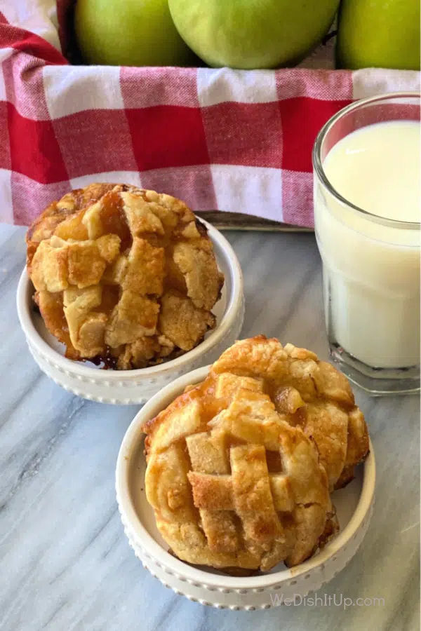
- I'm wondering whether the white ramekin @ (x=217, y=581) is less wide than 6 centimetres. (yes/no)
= no
